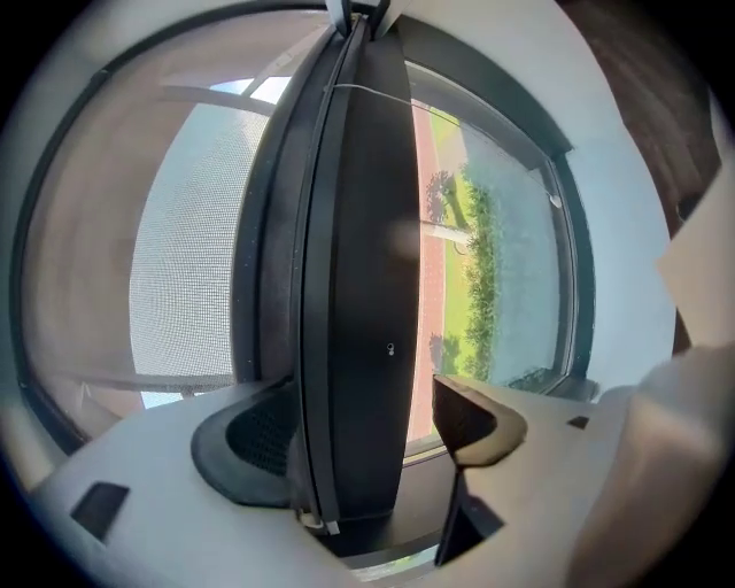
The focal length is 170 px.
Q: Along the viewing direction, how far away is the spot at pixel (392, 377)? (in mm) A rough figure will do.
A: 98 millimetres
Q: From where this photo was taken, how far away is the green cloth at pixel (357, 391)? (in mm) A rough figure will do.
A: I don't see a green cloth.
Q: Compute the norm of the vector from the dark bar at pixel (362, 286) to the spot at pixel (320, 319). (in mm) A rough figure will do.
A: 28 millimetres
